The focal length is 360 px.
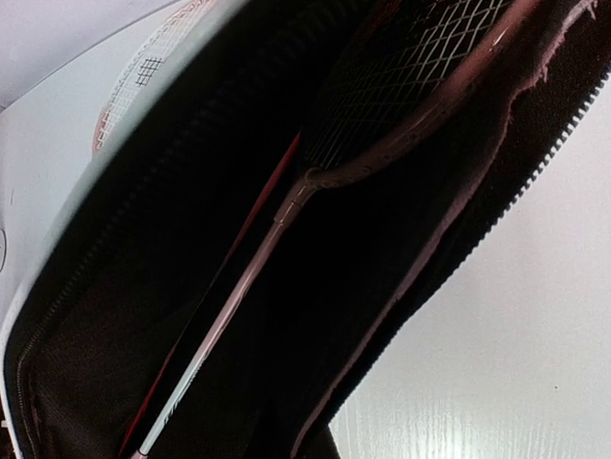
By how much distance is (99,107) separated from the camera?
330mm

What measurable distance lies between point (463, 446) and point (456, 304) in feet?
0.298

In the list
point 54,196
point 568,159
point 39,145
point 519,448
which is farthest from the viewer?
point 39,145

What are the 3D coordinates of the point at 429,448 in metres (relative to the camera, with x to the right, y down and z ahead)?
(0.078, 0.135, 0.183)

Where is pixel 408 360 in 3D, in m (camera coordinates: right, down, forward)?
(0.062, 0.078, 0.198)

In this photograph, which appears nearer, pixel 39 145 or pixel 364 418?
pixel 364 418

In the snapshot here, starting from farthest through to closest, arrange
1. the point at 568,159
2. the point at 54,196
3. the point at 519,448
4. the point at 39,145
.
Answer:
1. the point at 39,145
2. the point at 54,196
3. the point at 568,159
4. the point at 519,448

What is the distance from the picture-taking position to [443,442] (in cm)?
18.1

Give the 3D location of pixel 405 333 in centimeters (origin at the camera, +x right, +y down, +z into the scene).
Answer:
(6.0, 6.2, 20.3)

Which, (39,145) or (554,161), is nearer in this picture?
(554,161)

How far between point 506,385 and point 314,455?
172 mm

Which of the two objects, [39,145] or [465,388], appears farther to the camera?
[39,145]

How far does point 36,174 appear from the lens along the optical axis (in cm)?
36.1

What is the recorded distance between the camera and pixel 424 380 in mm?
193

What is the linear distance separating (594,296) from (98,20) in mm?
582

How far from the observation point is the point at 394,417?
0.194 metres

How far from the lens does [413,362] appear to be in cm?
19.7

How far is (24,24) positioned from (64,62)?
0.102m

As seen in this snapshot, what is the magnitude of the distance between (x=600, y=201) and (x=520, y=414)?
14.2cm

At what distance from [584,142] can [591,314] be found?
0.364 feet

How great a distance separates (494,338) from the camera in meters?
0.184

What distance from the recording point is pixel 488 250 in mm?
195

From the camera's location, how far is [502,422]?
0.564 feet
